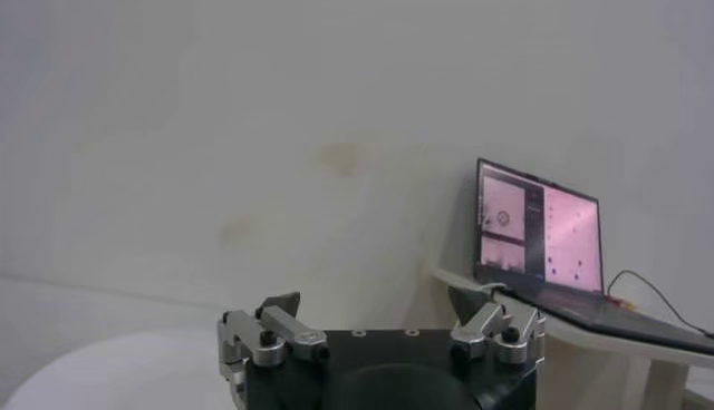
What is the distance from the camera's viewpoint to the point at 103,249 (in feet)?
1.956

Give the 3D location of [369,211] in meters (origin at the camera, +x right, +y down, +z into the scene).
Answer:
(0.020, -0.001, 0.748)

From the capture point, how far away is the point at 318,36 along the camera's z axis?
690 mm

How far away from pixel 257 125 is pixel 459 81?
0.439 metres

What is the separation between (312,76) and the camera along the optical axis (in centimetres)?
69.2

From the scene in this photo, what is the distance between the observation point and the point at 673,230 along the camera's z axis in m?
1.043

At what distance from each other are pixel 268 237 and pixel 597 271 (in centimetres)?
73.1

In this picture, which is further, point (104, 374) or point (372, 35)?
point (372, 35)

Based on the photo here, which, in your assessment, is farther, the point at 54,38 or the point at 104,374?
the point at 54,38

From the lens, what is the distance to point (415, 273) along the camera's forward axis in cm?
79.0

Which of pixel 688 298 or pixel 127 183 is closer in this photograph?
pixel 127 183

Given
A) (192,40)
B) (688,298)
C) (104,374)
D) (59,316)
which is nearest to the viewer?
(104,374)

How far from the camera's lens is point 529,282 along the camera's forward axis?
741 millimetres

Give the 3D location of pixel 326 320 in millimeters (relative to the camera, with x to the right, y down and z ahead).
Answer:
(-67, 216, 733)

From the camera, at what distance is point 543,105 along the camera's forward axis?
2.856 ft

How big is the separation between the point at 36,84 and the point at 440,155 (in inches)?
28.13

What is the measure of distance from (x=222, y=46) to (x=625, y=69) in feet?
3.219

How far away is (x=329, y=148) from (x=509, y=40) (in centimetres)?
49.1

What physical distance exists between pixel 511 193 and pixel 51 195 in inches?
33.17

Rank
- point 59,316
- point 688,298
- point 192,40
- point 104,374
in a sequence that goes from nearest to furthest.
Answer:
1. point 104,374
2. point 59,316
3. point 192,40
4. point 688,298

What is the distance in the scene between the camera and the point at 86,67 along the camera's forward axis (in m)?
0.583

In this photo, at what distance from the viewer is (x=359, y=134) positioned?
72.9 cm

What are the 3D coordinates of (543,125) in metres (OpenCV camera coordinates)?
(0.440, -0.207, 0.875)
